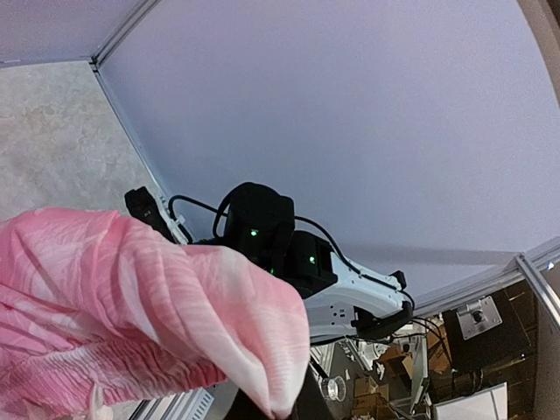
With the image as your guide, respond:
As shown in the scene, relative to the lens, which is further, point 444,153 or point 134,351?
point 444,153

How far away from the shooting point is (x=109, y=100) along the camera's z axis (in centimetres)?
65.4

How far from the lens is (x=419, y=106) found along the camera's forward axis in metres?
0.530

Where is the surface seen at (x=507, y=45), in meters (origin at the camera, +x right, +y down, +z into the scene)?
(0.469, -0.328, 0.421)

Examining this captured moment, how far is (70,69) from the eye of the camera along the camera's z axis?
1.806 ft

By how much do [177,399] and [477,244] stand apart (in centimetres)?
74.1

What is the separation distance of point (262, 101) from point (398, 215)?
391 millimetres

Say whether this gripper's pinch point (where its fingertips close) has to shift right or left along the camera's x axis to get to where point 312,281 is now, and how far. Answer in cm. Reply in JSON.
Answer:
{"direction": "right", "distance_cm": 4.2}

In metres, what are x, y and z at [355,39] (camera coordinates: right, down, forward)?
(0.154, -0.329, 0.515)

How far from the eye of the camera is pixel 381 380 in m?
3.282

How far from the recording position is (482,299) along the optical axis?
672mm

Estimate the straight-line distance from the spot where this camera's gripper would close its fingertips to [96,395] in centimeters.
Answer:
10.6

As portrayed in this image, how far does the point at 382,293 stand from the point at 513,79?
513 mm

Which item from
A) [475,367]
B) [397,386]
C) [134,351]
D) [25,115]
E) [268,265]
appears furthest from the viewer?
[397,386]

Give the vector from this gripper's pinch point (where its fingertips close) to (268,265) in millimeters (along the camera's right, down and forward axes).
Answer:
(-12, 18, 253)

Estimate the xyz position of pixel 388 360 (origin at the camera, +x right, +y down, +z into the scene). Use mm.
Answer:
(1513, 2132, 3516)

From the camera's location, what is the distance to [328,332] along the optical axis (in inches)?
20.38

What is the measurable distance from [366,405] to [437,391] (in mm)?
1654

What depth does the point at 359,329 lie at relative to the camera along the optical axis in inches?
19.52

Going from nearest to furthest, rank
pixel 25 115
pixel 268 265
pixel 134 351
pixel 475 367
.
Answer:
pixel 134 351
pixel 268 265
pixel 25 115
pixel 475 367

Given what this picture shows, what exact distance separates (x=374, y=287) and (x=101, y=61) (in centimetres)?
85.8

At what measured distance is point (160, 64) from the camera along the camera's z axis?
64.2 centimetres

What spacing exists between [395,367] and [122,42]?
14.517 ft

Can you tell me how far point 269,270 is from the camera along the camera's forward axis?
0.346m

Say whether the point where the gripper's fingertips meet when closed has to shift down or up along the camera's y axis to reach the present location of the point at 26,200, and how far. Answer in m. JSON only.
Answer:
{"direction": "up", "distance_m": 0.061}

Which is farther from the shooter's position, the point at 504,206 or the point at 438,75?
the point at 504,206
